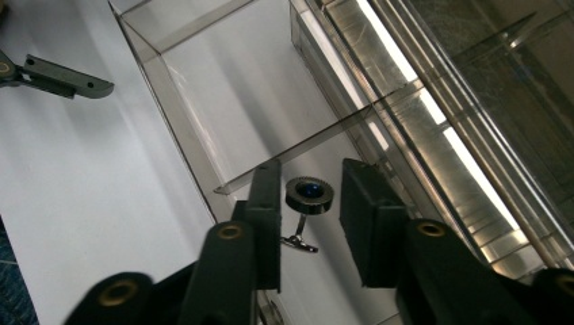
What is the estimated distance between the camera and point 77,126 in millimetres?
203

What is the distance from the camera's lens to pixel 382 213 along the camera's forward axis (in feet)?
0.23

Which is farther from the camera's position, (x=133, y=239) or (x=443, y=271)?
(x=133, y=239)

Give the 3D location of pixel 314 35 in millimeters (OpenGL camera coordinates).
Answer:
(15, 68, -159)

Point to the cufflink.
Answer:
(309, 197)

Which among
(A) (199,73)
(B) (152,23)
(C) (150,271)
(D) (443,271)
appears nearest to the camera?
(D) (443,271)

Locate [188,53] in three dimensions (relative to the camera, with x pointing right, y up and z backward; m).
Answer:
(-0.070, 0.078, -0.209)

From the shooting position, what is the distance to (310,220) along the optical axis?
18.5 centimetres

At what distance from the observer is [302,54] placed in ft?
0.66

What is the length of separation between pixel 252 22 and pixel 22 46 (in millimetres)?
169

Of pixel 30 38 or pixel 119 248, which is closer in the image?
pixel 119 248

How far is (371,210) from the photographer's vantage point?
72 millimetres

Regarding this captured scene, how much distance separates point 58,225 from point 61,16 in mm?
153

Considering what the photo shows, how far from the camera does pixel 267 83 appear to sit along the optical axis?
203 mm

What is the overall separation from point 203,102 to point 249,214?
14.9cm

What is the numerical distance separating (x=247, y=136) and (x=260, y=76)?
4.3 cm

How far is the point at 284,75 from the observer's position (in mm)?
203

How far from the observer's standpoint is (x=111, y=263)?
0.19 meters
